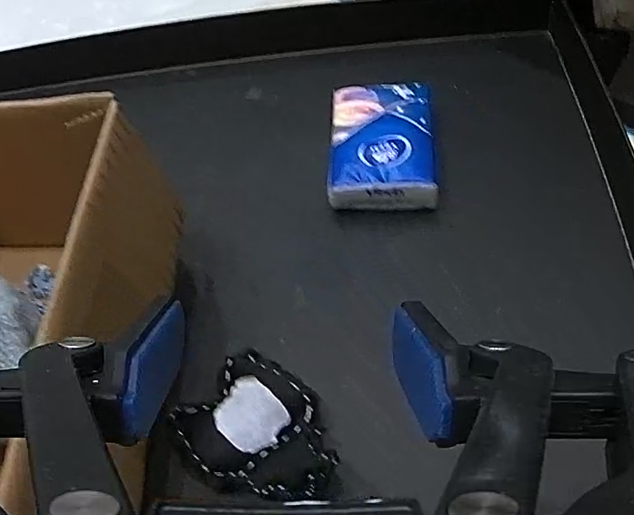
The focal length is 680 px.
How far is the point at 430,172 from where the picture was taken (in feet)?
1.015

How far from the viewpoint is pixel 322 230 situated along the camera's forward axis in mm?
324

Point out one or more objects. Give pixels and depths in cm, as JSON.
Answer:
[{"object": "blue tissue pack", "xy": [383, 146], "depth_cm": 31.9}]

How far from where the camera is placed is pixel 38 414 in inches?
3.00

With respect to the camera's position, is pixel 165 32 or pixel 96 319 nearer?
pixel 96 319

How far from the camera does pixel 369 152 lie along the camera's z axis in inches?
12.54

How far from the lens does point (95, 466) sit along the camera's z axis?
6.7 cm

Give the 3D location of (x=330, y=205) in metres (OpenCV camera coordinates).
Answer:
(0.007, -0.026, 0.332)

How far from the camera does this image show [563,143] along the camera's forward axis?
33.6 centimetres

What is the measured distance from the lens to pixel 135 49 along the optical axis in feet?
1.291

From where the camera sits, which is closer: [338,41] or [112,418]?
[112,418]

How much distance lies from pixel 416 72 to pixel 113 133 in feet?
0.660

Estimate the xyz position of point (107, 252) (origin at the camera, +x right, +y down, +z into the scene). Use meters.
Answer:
(-0.073, -0.001, 0.230)

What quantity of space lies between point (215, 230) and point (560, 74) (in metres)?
0.213

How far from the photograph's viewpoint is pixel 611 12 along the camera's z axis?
610 millimetres

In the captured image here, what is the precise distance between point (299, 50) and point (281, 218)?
0.124 meters

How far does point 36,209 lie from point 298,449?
163 mm

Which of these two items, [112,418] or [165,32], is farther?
[165,32]
